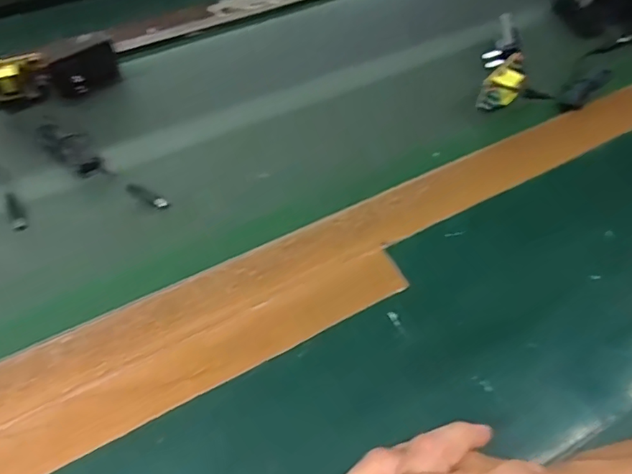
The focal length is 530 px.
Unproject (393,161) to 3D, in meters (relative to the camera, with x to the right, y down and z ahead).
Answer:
(0.078, -0.075, 0.528)

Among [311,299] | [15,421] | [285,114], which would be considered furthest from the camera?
[285,114]

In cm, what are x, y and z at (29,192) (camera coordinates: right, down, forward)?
(-24.7, -3.9, 45.5)

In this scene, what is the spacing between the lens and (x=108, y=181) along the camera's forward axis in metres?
0.465

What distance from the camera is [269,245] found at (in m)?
0.430

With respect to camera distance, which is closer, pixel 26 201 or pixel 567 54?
pixel 26 201

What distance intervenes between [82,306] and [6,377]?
7.8 centimetres

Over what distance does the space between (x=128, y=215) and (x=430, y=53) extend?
0.346 m

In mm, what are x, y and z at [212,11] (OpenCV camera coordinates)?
(-121, -265, 621)

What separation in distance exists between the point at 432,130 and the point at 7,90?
41.4cm

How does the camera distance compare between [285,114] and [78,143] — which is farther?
[285,114]

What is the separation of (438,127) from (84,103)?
36.2 cm

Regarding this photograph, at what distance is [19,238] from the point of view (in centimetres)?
43.5

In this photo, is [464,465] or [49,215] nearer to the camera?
[464,465]

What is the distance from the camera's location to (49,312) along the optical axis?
1.375 feet

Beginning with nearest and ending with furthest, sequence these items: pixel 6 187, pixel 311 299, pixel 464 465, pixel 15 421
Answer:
pixel 464 465
pixel 15 421
pixel 311 299
pixel 6 187

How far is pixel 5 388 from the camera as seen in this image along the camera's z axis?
0.360m

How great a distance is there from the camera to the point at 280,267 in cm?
42.1

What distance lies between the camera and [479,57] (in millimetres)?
564

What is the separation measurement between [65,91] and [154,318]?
286 mm

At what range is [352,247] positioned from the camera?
432mm

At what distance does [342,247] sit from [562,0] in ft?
1.409

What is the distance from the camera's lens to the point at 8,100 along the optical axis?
0.511m
